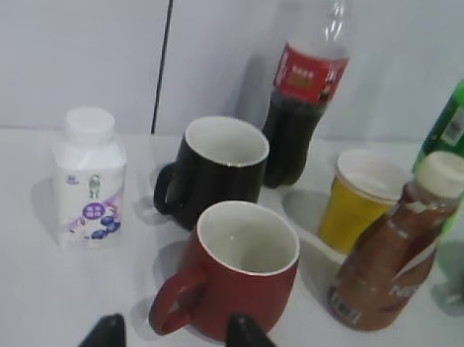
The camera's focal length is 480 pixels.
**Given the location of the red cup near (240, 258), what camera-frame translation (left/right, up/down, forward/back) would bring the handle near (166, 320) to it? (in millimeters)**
Right: 63 mm, up: 43 mm, forward: 47 mm

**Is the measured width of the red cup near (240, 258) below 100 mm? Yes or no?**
Yes

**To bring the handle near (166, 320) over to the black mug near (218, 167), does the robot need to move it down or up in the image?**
Up

